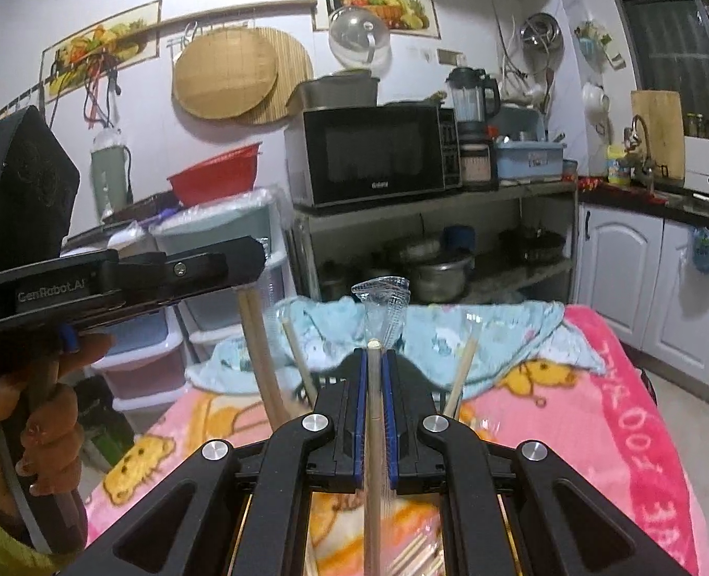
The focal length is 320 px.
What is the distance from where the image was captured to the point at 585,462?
10.50 inches

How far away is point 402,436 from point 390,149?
837 millimetres

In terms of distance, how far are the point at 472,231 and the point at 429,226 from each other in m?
0.216

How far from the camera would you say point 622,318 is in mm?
1033

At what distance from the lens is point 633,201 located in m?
0.857

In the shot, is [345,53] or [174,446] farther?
[345,53]

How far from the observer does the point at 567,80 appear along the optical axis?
1.117 meters

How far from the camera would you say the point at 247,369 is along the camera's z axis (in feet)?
1.862

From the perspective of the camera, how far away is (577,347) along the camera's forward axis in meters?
0.465

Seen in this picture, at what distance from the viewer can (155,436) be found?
42.1 cm

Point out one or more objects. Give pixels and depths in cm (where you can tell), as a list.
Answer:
- pink cartoon blanket (601, 408): 32.8 cm
- clear plastic wrapper (383, 303)
- microwave (377, 156): 79.8 cm
- chopsticks (259, 351): 14.5 cm

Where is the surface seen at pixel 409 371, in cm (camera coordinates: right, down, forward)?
(1.9, 2.9, 10.9)

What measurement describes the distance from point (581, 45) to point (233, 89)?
170.6 centimetres

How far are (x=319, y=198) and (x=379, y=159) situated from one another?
191 mm

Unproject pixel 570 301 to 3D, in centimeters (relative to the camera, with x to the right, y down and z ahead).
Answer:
(102.3, 6.8, 127.3)

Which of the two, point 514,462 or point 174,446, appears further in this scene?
point 174,446

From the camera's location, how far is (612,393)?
341 mm

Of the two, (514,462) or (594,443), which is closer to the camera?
(514,462)
